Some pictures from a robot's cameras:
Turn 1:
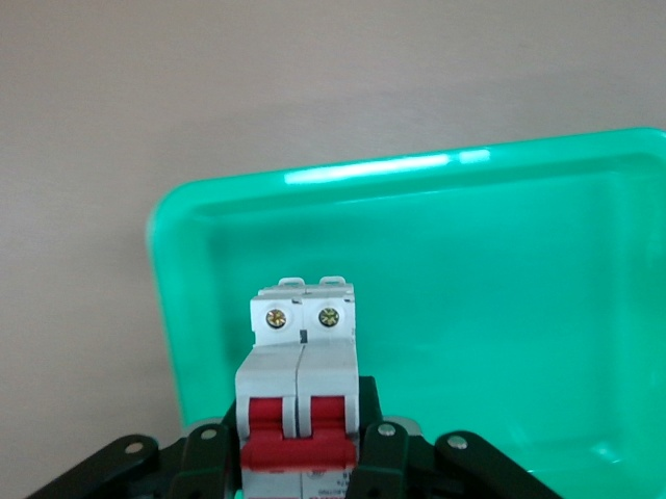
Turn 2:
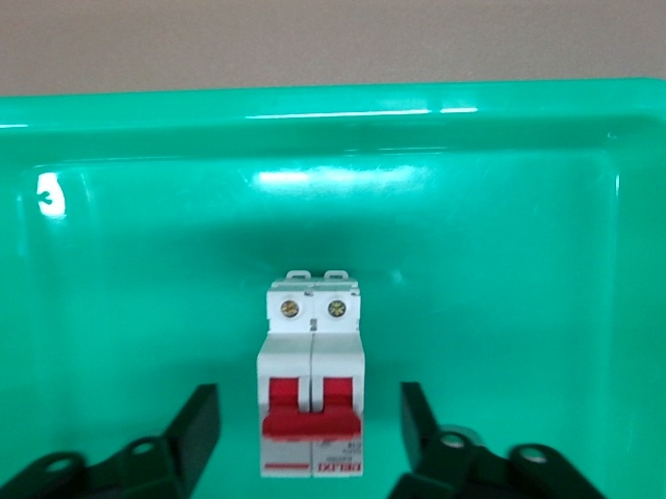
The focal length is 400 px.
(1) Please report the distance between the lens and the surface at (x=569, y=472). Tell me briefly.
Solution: Maybe 9.5 centimeters.
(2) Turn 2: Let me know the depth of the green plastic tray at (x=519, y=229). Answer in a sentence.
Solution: It's 19.1 centimeters away.
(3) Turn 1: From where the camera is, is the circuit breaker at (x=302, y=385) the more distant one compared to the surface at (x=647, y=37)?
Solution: no
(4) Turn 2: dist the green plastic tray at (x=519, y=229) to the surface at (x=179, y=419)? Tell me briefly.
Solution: Somewhere around 16.4 centimeters.
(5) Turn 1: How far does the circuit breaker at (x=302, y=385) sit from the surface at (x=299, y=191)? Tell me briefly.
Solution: Around 14.4 centimeters.
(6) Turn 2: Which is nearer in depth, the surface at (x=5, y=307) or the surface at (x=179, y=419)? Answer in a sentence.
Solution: The surface at (x=179, y=419) is the nearer one.
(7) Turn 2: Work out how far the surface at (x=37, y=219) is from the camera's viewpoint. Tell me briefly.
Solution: Depth: 18.9 centimeters.
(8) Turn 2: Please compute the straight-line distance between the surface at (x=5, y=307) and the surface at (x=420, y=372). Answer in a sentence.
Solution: My estimate is 20.0 centimeters.
